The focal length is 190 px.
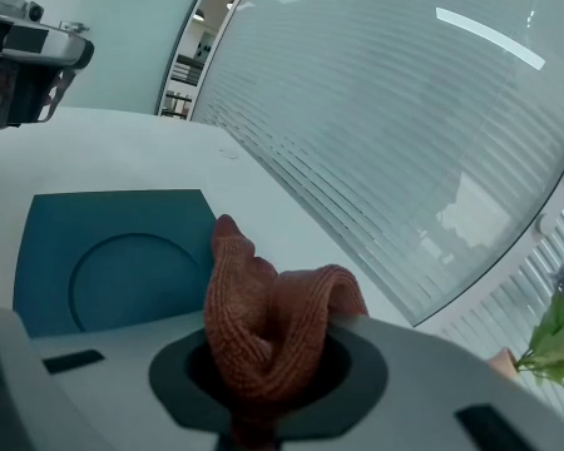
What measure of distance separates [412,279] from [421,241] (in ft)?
0.24

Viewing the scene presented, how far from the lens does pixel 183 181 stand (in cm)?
28.7

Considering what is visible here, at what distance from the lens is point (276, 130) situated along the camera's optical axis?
1.507 feet

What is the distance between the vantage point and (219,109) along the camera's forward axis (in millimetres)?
605

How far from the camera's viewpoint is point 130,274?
0.09 m

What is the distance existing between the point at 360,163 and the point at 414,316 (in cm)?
30.3

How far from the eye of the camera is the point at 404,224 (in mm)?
301

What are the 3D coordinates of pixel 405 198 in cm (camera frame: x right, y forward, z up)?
(21.4, 29.3, 4.3)

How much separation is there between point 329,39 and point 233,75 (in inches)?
14.73

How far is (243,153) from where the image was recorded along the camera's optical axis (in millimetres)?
502

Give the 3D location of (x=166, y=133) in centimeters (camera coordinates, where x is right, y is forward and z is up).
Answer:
(-28.1, 37.6, 21.8)

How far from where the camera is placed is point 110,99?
92.9 cm

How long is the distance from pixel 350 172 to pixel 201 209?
11.81 inches

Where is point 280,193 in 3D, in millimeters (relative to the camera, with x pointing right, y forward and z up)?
(-4, 417, 71)

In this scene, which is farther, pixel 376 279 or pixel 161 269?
pixel 376 279

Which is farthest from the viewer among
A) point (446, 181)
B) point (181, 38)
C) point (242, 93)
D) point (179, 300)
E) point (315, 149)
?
point (181, 38)

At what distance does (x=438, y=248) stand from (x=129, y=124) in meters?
0.68

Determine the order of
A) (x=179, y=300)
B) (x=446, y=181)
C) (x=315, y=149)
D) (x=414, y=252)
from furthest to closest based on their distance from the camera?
(x=315, y=149) → (x=414, y=252) → (x=446, y=181) → (x=179, y=300)

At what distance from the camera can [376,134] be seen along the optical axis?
0.30 meters

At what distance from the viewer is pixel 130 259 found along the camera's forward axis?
0.10m

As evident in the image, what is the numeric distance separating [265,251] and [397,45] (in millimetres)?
447

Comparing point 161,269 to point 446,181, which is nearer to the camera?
point 161,269
